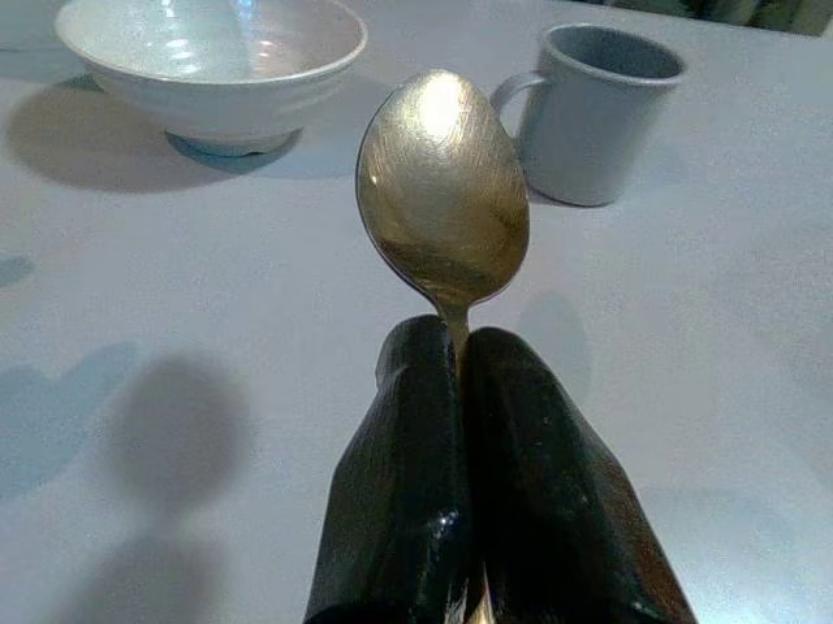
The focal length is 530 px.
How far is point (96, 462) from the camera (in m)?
0.174
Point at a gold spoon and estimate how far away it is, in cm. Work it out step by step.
Location: (444, 189)
Edges: (379, 108), (513, 277)
Size in the image = √((513 - 379)² + (277 - 108)²) = 216 px
Real size ≈ 4.8 cm
Distance = focal length × real size / size in the image = 530 × 4.8 / 216 = 11.8 cm
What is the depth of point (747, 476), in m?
0.200
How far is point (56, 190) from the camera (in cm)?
27.0
